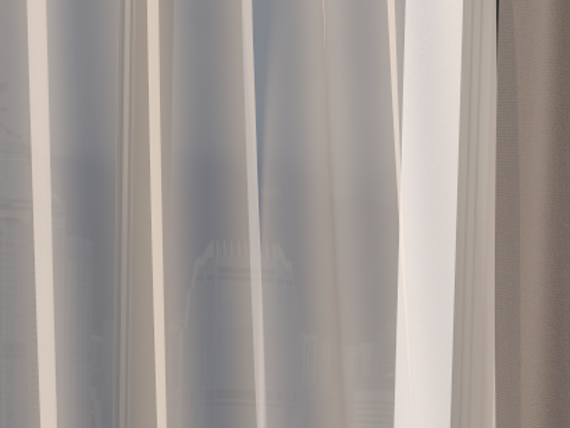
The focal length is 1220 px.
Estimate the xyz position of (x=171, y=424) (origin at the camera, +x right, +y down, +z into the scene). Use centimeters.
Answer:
(-17, 32, 185)

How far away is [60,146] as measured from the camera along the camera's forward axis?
1.73m

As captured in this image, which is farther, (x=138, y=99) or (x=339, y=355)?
(x=339, y=355)

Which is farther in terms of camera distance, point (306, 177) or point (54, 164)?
point (306, 177)

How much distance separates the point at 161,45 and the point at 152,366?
0.48 m

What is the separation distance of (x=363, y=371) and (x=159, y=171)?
571 millimetres

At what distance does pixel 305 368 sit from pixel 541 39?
2.71 feet

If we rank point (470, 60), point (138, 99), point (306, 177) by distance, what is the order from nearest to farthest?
point (138, 99) < point (306, 177) < point (470, 60)

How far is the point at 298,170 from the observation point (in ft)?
6.39

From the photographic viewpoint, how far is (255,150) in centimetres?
184

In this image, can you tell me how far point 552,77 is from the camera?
236 cm

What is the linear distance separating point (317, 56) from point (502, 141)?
0.49m

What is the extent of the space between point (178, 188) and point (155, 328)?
0.24 metres

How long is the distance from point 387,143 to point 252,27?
0.34 meters

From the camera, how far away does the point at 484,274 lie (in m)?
2.27

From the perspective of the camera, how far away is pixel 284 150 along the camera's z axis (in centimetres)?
195

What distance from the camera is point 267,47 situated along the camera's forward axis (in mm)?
1952

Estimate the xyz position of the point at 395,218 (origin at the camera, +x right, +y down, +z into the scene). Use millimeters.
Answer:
(188, 9, 2069)

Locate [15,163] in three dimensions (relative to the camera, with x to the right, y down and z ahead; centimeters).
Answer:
(-34, -6, 159)

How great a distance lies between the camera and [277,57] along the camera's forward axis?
6.40 ft

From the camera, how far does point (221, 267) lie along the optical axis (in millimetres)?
1827

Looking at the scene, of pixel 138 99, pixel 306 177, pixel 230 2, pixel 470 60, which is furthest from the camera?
pixel 470 60

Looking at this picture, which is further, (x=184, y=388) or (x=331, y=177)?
(x=331, y=177)
